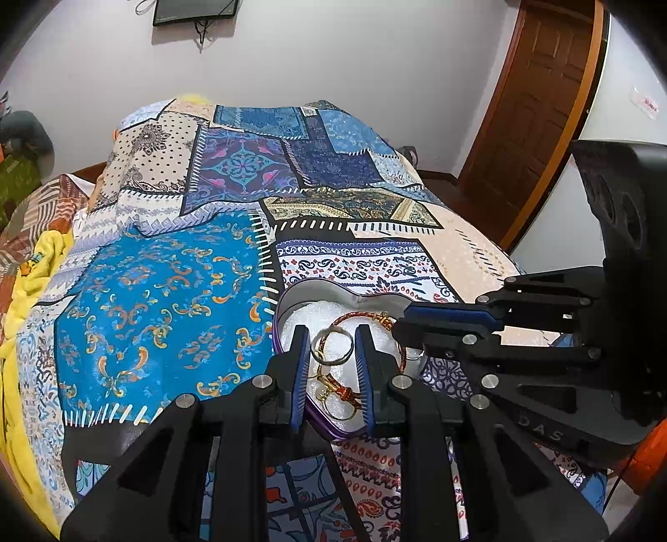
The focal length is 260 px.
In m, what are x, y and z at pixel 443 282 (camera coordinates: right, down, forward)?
(0.114, 0.014, 0.250)

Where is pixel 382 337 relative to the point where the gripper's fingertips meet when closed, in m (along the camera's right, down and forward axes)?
(0.031, 0.009, 0.028)

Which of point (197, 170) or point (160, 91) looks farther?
point (160, 91)

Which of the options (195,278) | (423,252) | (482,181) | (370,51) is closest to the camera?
(195,278)

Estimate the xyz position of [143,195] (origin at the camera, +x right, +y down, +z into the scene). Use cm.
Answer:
(-30.5, -11.6, 31.3)

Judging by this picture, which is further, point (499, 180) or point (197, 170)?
point (499, 180)

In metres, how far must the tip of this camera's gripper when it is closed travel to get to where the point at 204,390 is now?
0.09

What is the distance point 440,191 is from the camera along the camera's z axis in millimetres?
1856

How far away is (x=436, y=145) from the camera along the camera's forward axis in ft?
5.69

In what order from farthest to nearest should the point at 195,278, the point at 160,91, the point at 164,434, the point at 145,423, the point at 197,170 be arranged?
the point at 160,91 > the point at 197,170 > the point at 195,278 > the point at 145,423 > the point at 164,434

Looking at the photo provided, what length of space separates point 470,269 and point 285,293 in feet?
0.77

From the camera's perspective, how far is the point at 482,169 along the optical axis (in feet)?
5.45

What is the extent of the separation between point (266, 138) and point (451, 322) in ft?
1.85

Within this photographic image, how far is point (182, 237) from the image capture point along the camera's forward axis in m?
0.25

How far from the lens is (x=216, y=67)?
85.1 centimetres

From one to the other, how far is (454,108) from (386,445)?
6.871ft

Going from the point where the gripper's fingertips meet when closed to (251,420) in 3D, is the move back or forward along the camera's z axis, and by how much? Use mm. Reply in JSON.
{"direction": "back", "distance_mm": 70}

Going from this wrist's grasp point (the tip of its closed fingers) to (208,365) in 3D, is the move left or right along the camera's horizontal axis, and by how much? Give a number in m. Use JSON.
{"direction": "left", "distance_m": 0.083}

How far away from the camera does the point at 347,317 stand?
0.17m

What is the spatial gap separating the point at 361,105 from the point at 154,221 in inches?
56.19

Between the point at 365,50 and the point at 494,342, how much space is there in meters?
1.56

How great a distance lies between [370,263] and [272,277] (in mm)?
96

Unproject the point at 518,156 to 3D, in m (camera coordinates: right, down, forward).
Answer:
(1.286, -0.779, 1.319)

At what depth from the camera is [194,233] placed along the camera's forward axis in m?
0.26

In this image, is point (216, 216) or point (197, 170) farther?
point (197, 170)

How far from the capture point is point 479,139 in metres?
1.63

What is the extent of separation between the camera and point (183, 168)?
14.97 inches
